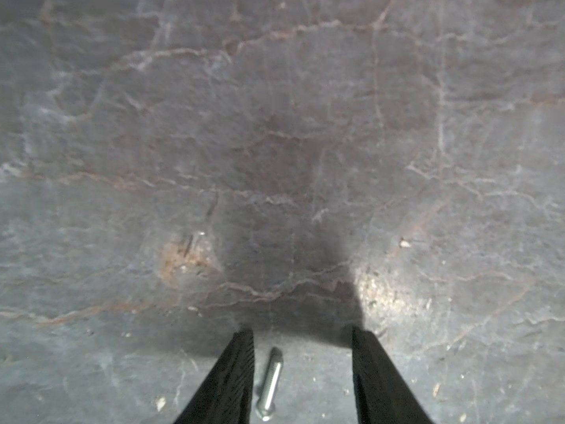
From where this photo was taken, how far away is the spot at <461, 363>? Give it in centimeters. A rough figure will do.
Around 10 cm.
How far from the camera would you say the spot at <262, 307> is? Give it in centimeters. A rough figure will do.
Somewhere near 9 cm.
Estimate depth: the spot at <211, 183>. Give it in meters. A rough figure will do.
Close to 0.08 m.
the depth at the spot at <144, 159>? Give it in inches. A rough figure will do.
Its depth is about 3 in.
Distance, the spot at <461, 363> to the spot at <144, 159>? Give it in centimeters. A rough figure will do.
~13 cm
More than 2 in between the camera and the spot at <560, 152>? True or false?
True
